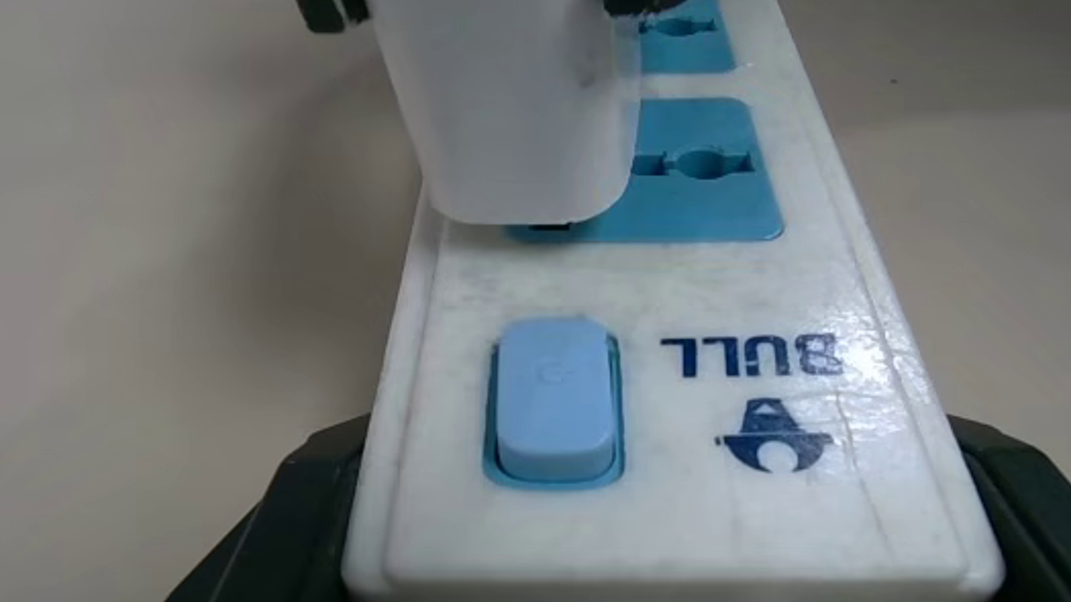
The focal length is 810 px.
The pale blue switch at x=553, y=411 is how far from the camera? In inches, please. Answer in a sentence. The depth of the pale blue switch at x=553, y=411 is 3.0 in.
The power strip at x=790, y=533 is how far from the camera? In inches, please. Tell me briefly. The depth of the power strip at x=790, y=533 is 2.7 in.
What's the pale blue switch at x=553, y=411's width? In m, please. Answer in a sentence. The real width of the pale blue switch at x=553, y=411 is roughly 0.011 m.
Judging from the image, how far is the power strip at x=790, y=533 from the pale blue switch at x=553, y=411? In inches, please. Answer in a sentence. Measured in 3D, the distance from the power strip at x=790, y=533 to the pale blue switch at x=553, y=411 is 0.9 in.
